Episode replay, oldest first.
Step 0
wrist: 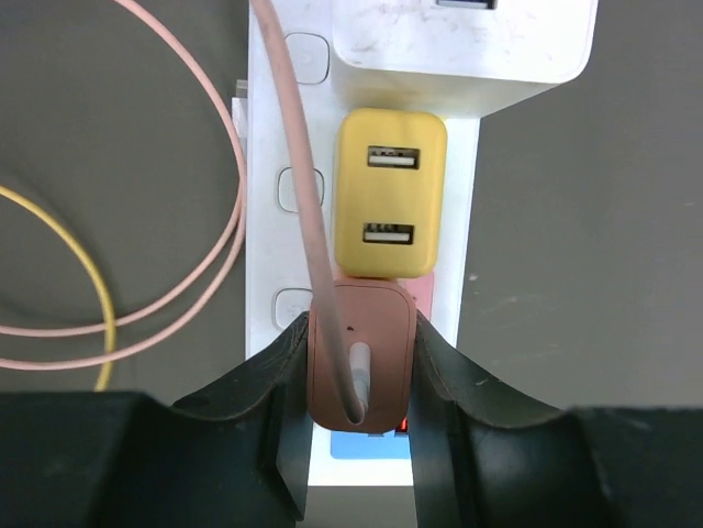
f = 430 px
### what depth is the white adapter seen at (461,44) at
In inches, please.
About 3.4 inches.

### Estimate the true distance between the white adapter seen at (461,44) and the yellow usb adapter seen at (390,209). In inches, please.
About 1.5 inches.

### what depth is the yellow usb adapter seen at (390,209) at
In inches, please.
About 4.1 inches.

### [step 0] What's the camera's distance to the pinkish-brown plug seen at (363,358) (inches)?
About 4.5 inches.

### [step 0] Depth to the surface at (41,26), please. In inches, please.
About 6.2 inches.

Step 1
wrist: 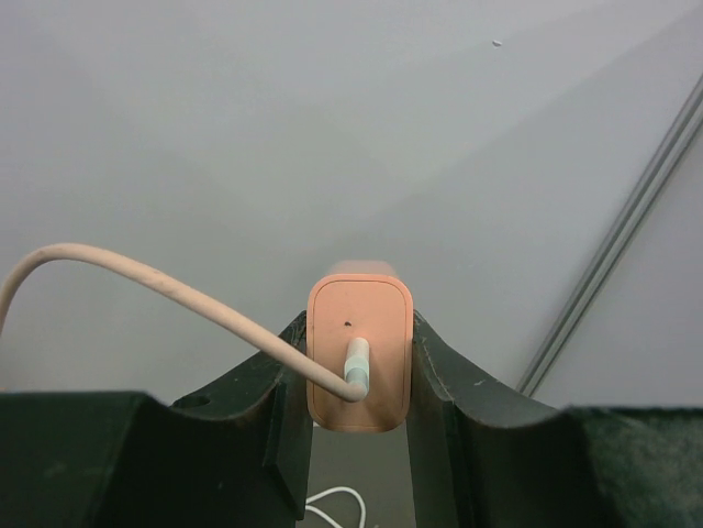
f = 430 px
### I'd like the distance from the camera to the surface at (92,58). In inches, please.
About 16.0 inches.

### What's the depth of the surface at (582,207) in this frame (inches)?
About 28.3 inches.

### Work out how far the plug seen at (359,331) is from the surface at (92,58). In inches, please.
About 17.2 inches.

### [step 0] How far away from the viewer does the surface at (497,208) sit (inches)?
About 7.1 inches.

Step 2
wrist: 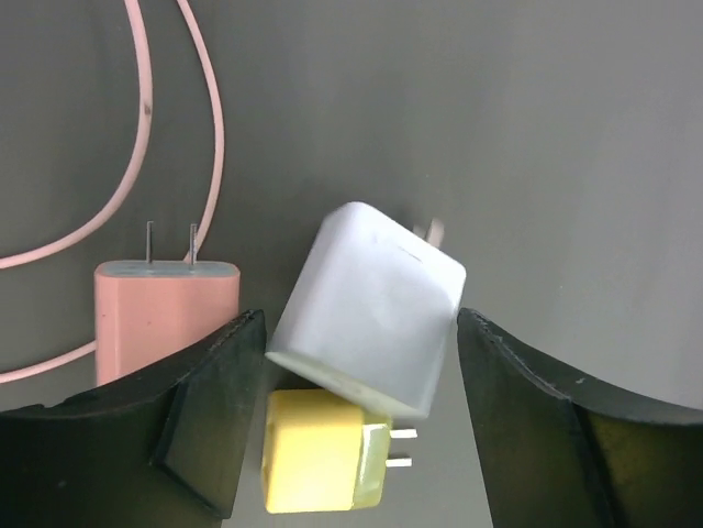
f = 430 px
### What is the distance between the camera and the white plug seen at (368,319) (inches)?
About 5.2 inches.

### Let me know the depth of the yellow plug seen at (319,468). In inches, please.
About 5.8 inches.

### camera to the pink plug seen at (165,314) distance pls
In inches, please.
About 4.8 inches.

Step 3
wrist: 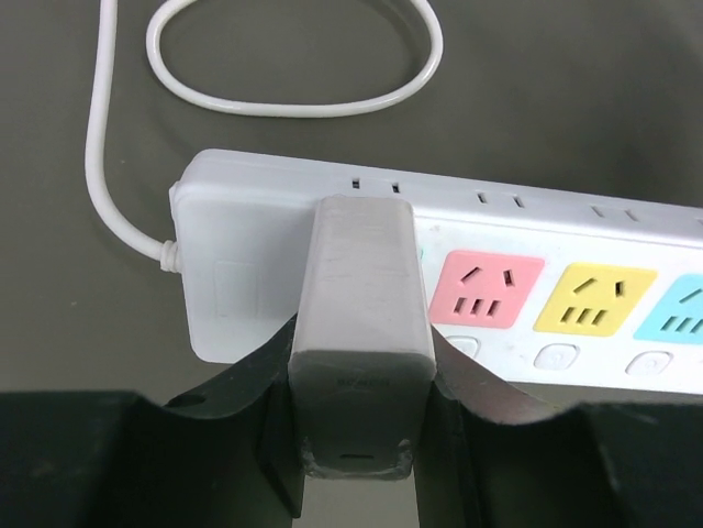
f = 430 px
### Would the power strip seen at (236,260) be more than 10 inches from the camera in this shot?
No.

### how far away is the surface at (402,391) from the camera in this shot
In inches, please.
About 3.5 inches.

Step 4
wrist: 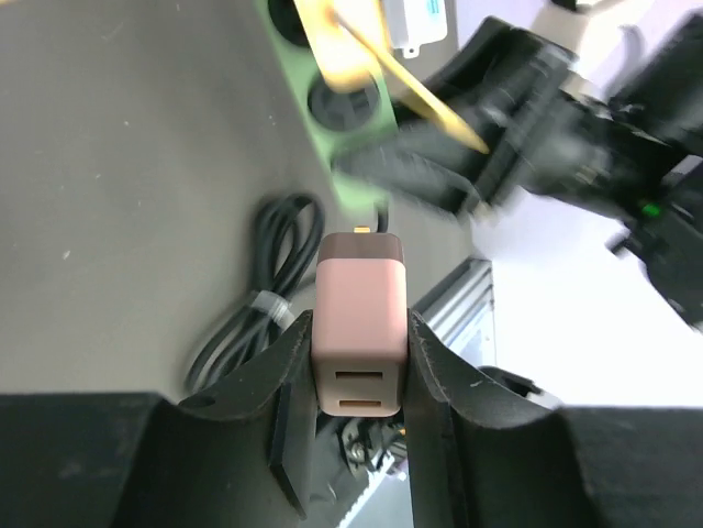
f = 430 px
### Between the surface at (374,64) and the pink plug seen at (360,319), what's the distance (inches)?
About 5.9 inches.

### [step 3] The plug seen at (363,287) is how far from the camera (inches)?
About 3.9 inches.

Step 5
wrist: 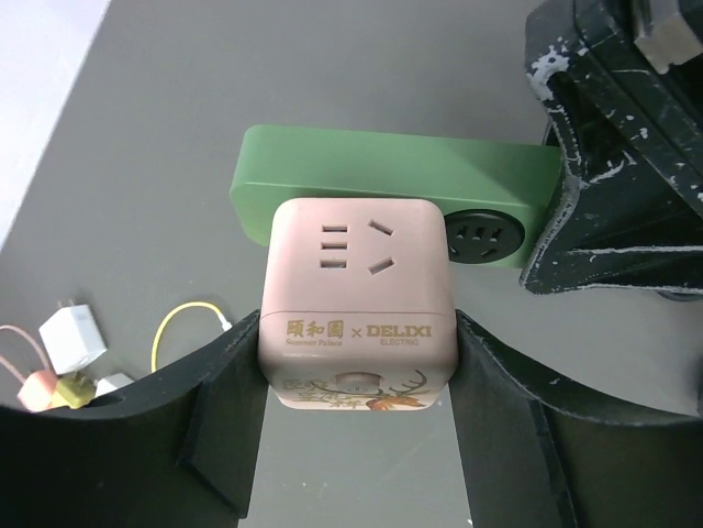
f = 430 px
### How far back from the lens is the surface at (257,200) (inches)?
About 6.0 inches.

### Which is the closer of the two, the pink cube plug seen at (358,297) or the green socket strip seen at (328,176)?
The pink cube plug.

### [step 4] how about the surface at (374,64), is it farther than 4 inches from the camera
Yes.

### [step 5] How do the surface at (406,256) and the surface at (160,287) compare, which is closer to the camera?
The surface at (406,256).

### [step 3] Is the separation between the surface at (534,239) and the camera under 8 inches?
Yes.

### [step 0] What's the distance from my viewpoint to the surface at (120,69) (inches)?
About 6.4 inches.

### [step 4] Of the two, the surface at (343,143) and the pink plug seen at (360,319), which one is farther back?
The surface at (343,143).

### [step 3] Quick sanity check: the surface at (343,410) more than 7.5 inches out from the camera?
No.

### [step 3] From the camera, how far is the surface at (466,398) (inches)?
About 3.0 inches.

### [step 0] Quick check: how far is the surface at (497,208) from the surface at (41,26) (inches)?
About 7.4 inches.

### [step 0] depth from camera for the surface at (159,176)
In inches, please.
About 6.7 inches.

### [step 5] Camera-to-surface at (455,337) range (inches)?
About 4.7 inches.

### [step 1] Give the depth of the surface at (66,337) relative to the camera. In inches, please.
About 22.3 inches.

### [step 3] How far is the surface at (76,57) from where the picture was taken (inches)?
About 8.4 inches.

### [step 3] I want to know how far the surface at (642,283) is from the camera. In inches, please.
About 5.8 inches.

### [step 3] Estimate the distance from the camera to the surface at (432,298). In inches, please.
About 5.8 inches.

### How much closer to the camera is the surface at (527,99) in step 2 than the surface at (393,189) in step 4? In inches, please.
2.0 inches.

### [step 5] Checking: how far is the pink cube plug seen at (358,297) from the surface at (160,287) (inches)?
About 14.5 inches.

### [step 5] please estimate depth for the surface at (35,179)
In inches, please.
About 20.1 inches.

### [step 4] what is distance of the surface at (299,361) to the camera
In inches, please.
About 4.1 inches.

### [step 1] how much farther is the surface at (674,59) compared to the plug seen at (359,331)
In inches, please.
About 18.8 inches.

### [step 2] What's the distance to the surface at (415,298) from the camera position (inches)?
About 5.5 inches.

